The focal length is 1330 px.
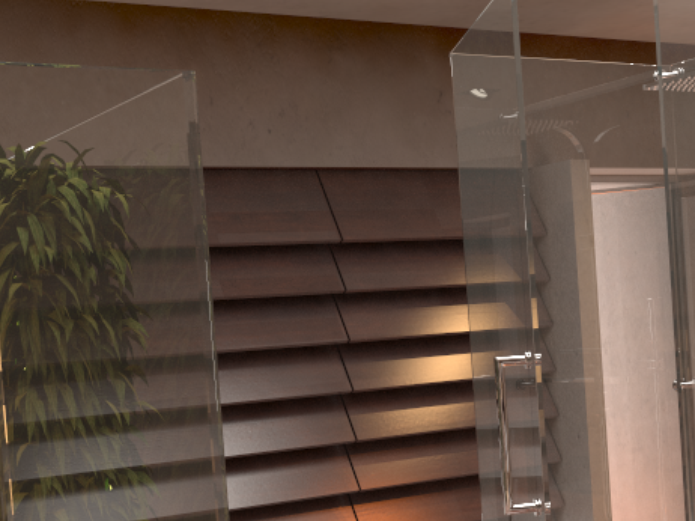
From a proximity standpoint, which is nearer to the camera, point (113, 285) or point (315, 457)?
point (113, 285)

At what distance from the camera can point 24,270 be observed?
1990 millimetres

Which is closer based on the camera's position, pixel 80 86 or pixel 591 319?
pixel 80 86

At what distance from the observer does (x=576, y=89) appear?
14.4ft

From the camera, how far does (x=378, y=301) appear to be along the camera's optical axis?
5.21 m

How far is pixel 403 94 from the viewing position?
534 cm

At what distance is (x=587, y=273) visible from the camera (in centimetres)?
434

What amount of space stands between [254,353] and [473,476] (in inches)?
43.4

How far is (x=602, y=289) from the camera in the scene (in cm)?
437

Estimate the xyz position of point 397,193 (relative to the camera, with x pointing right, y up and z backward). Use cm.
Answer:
(20, 26, -533)

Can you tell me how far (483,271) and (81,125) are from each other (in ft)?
6.37

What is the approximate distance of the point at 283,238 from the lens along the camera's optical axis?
194 inches

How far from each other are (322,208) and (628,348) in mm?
1335

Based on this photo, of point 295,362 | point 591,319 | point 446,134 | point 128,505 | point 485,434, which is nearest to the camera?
point 128,505

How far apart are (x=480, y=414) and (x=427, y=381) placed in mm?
1218

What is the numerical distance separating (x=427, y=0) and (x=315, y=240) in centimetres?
96

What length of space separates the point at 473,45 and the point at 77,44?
1.57 meters

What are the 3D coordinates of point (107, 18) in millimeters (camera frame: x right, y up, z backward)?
(-825, 828, -4749)

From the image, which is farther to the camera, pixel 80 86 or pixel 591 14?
pixel 591 14

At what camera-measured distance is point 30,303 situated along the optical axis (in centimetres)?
199

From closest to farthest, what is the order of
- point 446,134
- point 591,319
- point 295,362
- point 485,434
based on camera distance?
point 485,434, point 591,319, point 295,362, point 446,134

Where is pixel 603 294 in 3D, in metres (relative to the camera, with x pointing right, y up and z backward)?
(0.85, -0.11, -4.37)

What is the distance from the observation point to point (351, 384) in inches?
199
